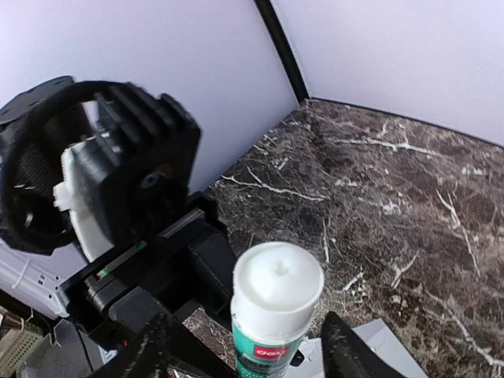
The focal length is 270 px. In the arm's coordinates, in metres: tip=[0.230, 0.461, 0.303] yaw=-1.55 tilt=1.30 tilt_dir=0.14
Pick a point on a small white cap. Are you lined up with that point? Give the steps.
Small white cap: pixel (279, 277)
Where the gripper would land if lowered vertically: below the picture
Gap right in the picture ~ 0.025 m
Gap up in the picture ~ -0.005 m, after correcting for the viewing angle (in raw pixels, the point is above the landing spot)
Picture right, in the arm's axes = (cos(yaw), sin(yaw)) = (cos(-1.55), sin(-1.55)) = (0.021, -1.000)
Picture up, in the arm's axes = (-sin(yaw), cos(yaw)) = (1.000, 0.021)
Move = gap right * picture right + gap up * picture up = 0.025 * (0.021, -1.000) + (-0.005) * (1.000, 0.021) = (-0.004, -0.025) m
New position = tip + move = (0.230, 0.461) + (-0.004, -0.025) = (0.226, 0.436) m
Length of the move = sqrt((-0.004)**2 + (-0.025)**2) = 0.025 m
Lined up (within 0.02 m)? 0.025 >= 0.02, so no
